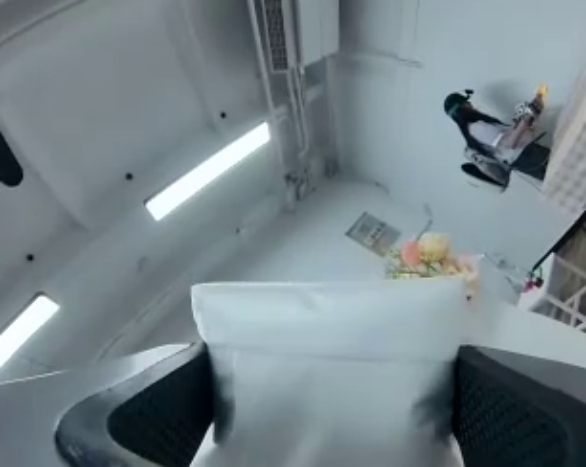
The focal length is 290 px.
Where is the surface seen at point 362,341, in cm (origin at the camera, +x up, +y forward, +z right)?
(-2.9, 7.4, 1.8)

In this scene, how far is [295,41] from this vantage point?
218.0 cm

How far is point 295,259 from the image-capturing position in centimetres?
325.4

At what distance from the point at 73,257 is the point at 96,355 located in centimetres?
109.0

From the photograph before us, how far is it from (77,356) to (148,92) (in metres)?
2.65

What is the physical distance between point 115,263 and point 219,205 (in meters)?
1.18

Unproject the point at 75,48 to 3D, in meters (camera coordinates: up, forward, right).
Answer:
(1.183, 1.503, -1.495)

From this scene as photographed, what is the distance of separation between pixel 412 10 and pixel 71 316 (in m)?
4.05

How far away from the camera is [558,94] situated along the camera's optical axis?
4.881ft

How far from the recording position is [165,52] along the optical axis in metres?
1.98

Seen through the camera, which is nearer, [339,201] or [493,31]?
[493,31]

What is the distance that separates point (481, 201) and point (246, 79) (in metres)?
2.75

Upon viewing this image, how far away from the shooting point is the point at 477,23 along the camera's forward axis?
5.211 ft

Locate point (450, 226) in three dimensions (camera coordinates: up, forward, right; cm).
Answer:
(5.7, 320.5, 190.7)

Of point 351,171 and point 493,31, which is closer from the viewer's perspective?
point 493,31

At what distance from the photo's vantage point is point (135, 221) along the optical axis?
2.40 meters

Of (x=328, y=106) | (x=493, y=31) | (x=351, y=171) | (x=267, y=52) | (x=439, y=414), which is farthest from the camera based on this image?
(x=351, y=171)

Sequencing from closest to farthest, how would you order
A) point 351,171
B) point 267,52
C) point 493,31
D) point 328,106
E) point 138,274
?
point 493,31, point 267,52, point 138,274, point 328,106, point 351,171

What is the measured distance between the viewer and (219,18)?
2096 mm

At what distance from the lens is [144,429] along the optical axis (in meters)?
0.06

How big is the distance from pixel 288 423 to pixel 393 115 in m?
3.19

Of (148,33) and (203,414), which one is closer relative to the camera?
(203,414)

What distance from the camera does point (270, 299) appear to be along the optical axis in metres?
0.08
